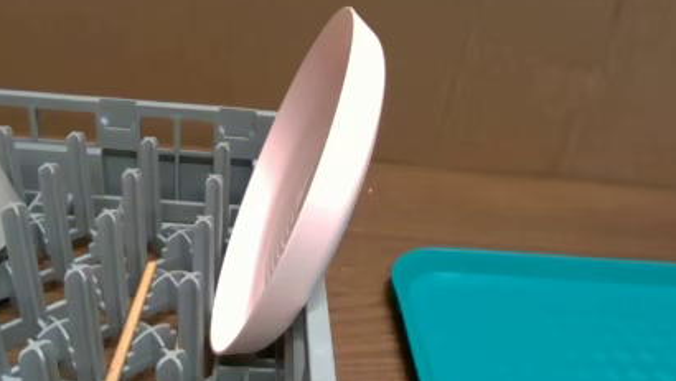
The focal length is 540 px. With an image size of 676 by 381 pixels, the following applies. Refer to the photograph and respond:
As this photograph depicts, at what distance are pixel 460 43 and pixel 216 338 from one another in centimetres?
42.7

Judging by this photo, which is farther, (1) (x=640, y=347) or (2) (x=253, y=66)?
(2) (x=253, y=66)

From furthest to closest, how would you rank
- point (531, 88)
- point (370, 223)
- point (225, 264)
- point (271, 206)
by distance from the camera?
point (531, 88), point (370, 223), point (271, 206), point (225, 264)

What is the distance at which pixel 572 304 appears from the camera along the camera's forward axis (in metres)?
0.426

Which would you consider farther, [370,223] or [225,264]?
[370,223]

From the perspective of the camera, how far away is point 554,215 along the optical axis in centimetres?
56.9

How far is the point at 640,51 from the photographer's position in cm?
59.8

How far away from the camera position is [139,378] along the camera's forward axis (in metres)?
0.285

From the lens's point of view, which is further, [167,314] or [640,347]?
[640,347]

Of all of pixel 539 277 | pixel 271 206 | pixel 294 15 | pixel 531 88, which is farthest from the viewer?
pixel 531 88

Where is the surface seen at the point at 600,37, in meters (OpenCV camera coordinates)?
(0.264, -0.154, 0.586)

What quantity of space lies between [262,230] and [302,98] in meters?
0.085

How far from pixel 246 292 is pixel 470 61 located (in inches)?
15.43

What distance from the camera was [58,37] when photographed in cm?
53.9

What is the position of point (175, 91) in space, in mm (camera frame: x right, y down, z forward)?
(-179, -108, 579)

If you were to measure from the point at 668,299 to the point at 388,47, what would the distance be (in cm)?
33.9

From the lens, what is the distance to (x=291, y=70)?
57.6cm

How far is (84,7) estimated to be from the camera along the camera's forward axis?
528 mm

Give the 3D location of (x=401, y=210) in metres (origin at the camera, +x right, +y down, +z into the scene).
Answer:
(0.060, 0.020, 0.534)

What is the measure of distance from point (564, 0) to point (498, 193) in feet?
0.652

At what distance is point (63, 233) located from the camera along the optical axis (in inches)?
13.72

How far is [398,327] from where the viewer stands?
0.375m

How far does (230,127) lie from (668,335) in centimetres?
36.1
